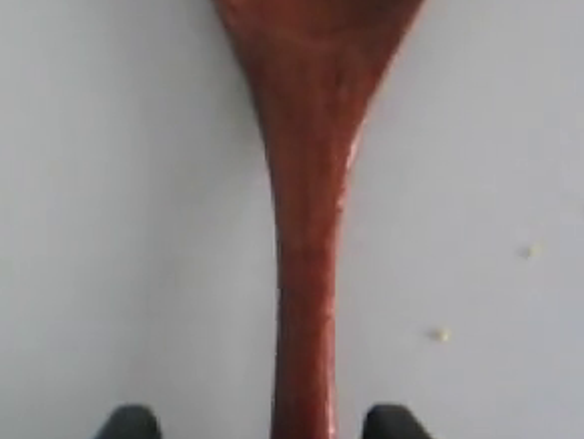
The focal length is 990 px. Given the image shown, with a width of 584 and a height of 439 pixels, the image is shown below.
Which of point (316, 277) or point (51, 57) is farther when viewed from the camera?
point (51, 57)

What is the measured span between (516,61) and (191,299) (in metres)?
0.065

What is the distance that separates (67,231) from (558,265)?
7.9 centimetres

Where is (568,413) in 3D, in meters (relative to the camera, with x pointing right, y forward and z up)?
(0.043, 0.155, -0.030)

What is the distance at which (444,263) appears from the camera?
0.158 metres

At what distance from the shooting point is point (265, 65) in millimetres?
146

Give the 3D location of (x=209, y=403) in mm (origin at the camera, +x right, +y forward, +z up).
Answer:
(-13, 157, -29)

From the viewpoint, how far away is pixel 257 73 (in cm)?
14.6

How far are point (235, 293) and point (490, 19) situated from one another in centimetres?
6.1

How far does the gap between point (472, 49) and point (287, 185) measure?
4.1 cm

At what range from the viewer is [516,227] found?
15.8 centimetres

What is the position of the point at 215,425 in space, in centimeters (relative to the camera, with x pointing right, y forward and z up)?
(-1.2, 15.6, -3.3)

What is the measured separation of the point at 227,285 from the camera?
0.520 feet

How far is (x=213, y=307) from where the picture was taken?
0.519ft

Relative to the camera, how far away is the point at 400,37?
5.82 inches

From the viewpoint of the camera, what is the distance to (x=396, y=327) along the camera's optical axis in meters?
0.157

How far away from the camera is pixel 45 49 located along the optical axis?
0.535 feet

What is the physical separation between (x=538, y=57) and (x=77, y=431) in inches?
3.75

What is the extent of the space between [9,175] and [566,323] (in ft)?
0.304
